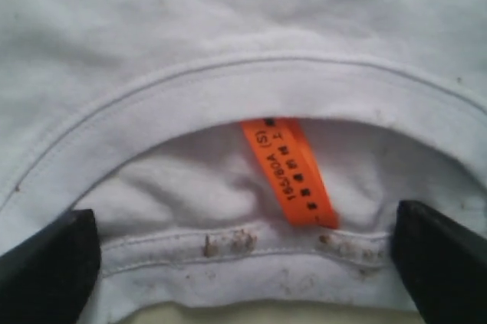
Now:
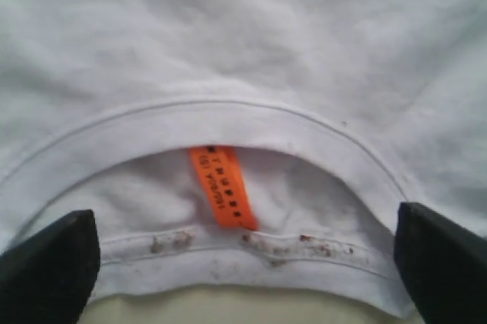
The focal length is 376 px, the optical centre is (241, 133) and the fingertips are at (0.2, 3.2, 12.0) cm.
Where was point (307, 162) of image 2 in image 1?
[406, 137]
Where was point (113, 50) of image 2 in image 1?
[138, 0]
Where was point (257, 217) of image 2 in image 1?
[338, 210]
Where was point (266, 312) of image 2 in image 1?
out of view
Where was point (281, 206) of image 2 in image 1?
[371, 196]
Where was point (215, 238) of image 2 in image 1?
[284, 239]
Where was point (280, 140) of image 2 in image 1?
[364, 107]
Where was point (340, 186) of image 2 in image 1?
[456, 170]
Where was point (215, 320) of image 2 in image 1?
out of view
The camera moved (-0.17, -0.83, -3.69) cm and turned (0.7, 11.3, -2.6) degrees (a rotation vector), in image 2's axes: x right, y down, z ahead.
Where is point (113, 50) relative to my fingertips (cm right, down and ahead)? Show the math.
Match in image 1: (138, 0)
Lens distortion: small
Without the rotation = (138, 0) rotated by (-0.7, -11.3, 2.6) degrees = (60, -11)
Disparity in y = -11 − 50 = -61 px
Pixels from centre = -11 − 133 = -144 px
Depth = (focal length × move down − pixels from centre × move ahead) / disparity = (376 × (-0.83) − (-144) × (-3.69)) / (-61) = (-312.08 − 531.36) / (-61) = -843.44 / (-61) = 13.8 cm
Right of the camera = (x − centre x) × depth / focal length = (113 − 241) × 13.8 / 376 = -4.7 cm
Down from the camera = (y − centre y) × depth / focal length = (50 − 133) × 13.8 / 376 = -3.0 cm
Offset = (right, down, depth) − fingertips = (-4.7, -3.0, 13.8) − (0.2, 3.2, 12.0) = (-4.9, -6.2, 1.8) cm
Between the fingers? no
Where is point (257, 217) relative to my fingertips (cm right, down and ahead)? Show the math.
Match in image 1: (338, 210)
Lens distortion: small
Without the rotation = (338, 210) rotated by (-0.7, -11.3, 2.6) degrees = (258, 215)
Disparity in y = 215 − 217 = -2 px, too small to triangulate
Depth ≈ 15.9 cm
Right of the camera = (x − centre x) × depth / focal length = (257 − 241) × 15.9 / 376 = 0.7 cm
Down from the camera = (y − centre y) × depth / focal length = (217 − 133) × 15.9 / 376 = 3.6 cm
Offset = (right, down, depth) − fingertips = (0.7, 3.6, 15.9) − (0.2, 3.2, 12.0) = (0.5, 0.4, 3.9) cm
Between the fingers? no
